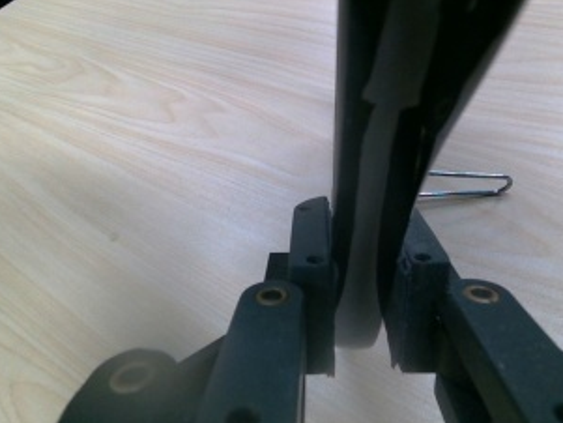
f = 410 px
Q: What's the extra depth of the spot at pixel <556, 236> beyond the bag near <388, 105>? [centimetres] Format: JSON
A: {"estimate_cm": 11.8}
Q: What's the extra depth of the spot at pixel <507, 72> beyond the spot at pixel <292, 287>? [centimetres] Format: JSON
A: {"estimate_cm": 16.1}
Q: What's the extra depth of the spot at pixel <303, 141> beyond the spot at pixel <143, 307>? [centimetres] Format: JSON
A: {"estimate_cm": 3.7}
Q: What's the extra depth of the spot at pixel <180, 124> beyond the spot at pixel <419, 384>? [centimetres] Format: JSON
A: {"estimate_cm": 13.1}
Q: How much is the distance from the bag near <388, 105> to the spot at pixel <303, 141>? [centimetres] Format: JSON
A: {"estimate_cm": 19.3}
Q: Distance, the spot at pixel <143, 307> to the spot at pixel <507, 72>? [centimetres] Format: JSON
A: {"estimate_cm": 24.5}
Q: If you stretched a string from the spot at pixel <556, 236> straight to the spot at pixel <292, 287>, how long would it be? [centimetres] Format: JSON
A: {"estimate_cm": 15.5}
